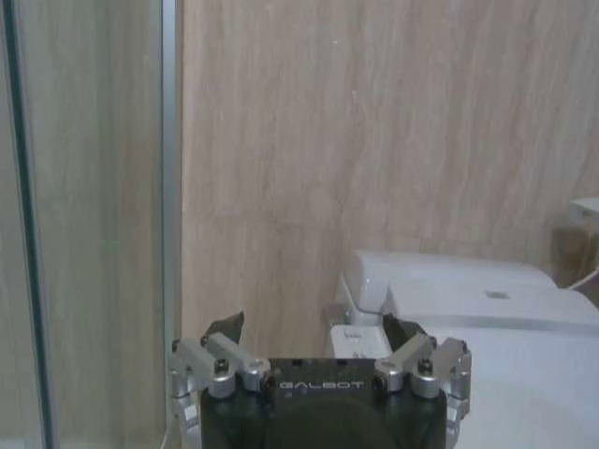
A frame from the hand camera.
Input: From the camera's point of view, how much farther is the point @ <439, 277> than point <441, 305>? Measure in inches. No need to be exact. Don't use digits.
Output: Three inches
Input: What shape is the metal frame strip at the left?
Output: It is a long, straight, narrow vertical strip.
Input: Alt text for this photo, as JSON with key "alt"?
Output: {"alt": "A robot gripper in a bathroom, in front of a white toilet and a beige wall, with a glass panel on the left"}
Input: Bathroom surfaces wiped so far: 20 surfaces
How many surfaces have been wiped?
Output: 20 surfaces
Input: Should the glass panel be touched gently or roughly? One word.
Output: Gently
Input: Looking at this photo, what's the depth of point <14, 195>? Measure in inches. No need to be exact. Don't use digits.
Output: Eleven inches
